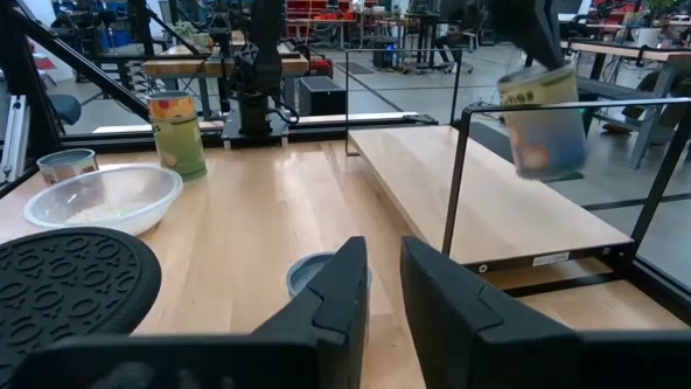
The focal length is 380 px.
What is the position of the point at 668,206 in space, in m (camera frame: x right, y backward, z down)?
(1.908, -2.198, 0.069)

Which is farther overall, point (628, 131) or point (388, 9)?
point (388, 9)

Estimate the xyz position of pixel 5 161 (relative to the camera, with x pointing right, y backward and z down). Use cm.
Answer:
(-50.5, -56.3, -4.9)

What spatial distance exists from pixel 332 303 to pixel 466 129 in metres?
0.225

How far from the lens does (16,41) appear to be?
0.569 meters

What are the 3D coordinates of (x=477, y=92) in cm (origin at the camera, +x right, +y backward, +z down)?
(123.3, -350.4, -94.5)

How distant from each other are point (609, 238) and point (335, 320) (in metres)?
0.393

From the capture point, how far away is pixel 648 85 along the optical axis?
2994 mm

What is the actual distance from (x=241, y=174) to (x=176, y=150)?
0.330ft

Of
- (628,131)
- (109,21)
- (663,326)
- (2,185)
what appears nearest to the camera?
(663,326)

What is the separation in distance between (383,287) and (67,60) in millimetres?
646

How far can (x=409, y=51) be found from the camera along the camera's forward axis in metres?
4.374

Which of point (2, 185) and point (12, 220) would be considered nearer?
point (12, 220)

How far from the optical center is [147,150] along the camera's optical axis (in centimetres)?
70.2

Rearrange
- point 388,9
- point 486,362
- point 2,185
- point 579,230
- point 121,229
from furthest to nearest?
point 388,9, point 2,185, point 121,229, point 579,230, point 486,362

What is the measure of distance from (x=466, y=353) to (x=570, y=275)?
0.380 metres

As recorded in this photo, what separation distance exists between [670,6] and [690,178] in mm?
1299

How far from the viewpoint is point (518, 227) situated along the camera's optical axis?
377 mm

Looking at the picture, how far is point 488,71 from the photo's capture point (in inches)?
161.05

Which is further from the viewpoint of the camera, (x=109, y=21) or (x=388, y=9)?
(x=388, y=9)

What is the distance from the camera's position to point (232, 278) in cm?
37.5

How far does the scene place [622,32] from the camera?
2.938 metres

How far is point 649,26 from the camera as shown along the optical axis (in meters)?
2.896
